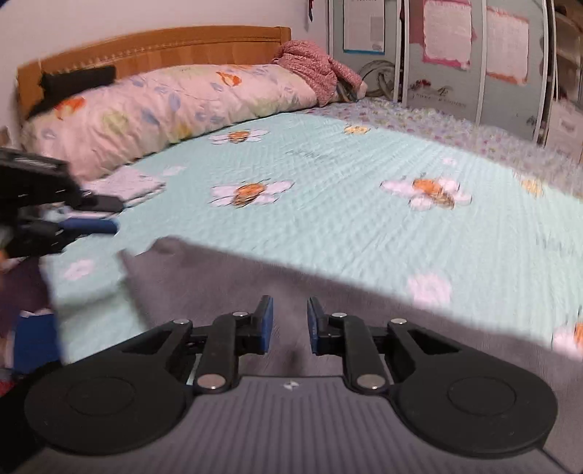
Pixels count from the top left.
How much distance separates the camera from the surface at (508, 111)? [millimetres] 1474 millimetres
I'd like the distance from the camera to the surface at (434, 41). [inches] 61.5 inches
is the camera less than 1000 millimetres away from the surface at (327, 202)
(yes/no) yes
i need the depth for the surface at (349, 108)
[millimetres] 1191 millimetres
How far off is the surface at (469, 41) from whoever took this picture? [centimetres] 137.1 centimetres
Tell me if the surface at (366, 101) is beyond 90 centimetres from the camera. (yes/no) yes
